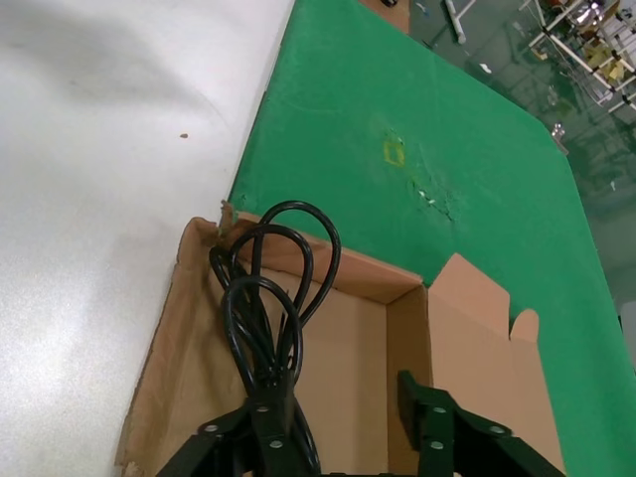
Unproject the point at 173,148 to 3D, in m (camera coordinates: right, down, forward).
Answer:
(-0.133, -0.084, 0.353)

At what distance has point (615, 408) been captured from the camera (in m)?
0.486

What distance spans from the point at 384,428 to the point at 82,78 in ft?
1.318

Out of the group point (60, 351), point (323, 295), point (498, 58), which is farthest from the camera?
point (498, 58)

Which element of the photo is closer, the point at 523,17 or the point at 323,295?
the point at 323,295

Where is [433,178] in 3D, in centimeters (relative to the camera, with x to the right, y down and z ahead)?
(15.1, -8.3, 51.8)

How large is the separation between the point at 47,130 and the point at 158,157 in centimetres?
8.4

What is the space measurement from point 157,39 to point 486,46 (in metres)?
3.468

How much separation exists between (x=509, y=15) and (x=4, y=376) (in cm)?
461.4

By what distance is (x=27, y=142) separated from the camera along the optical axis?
0.294 meters

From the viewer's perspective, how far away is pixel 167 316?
0.237m

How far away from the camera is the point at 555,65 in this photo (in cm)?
369.1

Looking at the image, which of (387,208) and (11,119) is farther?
(387,208)

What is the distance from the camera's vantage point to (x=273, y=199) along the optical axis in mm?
373

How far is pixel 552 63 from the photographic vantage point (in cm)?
369.1

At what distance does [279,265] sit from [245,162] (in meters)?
0.115

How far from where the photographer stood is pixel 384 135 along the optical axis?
507 millimetres

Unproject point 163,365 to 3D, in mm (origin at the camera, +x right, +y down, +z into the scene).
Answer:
(-93, 74, 231)

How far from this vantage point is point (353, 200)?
0.427m

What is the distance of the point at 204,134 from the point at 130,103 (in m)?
0.069

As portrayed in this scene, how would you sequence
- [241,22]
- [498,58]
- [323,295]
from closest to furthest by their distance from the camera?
1. [323,295]
2. [241,22]
3. [498,58]

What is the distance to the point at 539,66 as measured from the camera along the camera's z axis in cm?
349.2
